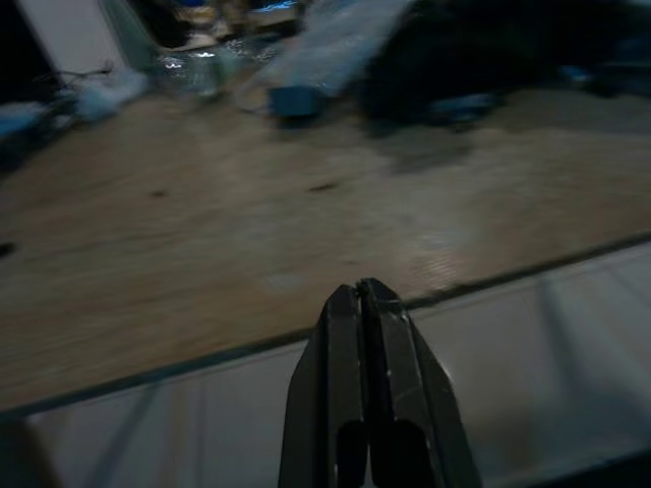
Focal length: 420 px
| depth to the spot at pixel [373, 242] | 0.259 metres |
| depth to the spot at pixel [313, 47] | 0.423 metres |
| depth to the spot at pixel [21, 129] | 0.517 metres |
